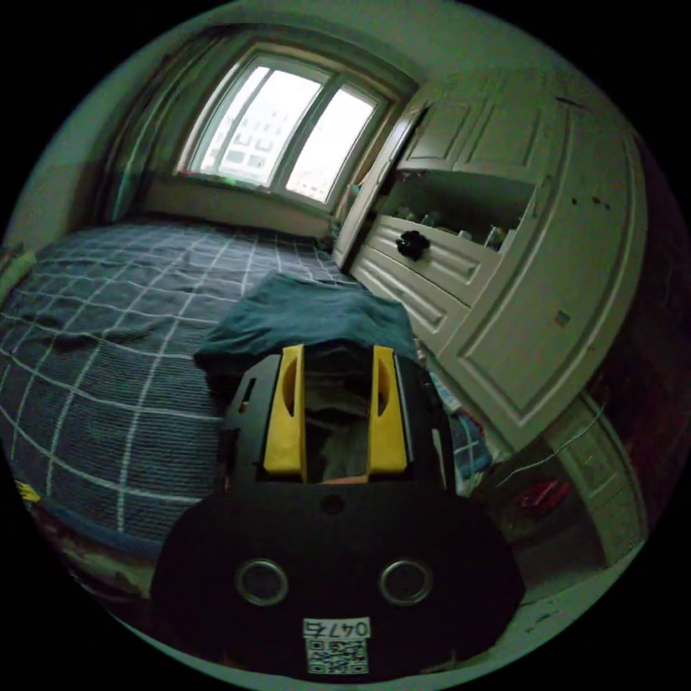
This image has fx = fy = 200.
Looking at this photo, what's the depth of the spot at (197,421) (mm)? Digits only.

320

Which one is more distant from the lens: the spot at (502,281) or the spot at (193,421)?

spot at (502,281)

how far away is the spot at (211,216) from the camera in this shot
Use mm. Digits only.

1426

